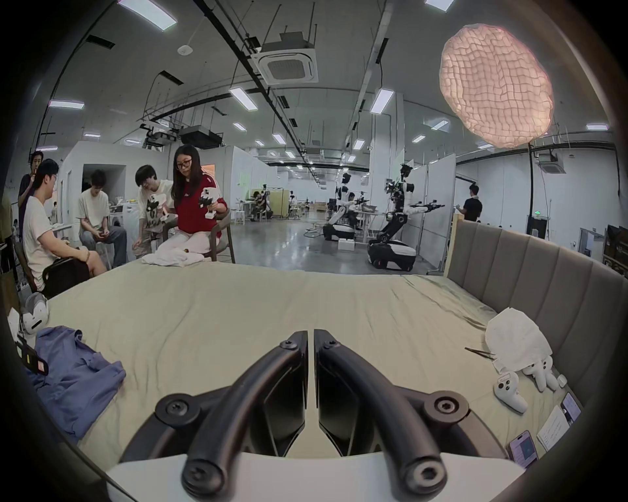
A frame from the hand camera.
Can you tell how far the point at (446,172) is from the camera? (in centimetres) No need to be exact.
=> 213 centimetres.
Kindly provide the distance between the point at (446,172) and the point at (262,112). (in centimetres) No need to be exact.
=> 653 centimetres.
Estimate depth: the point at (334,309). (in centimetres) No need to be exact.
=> 61 centimetres.
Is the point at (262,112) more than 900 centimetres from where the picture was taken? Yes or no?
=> No.
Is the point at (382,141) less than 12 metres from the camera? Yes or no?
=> Yes.
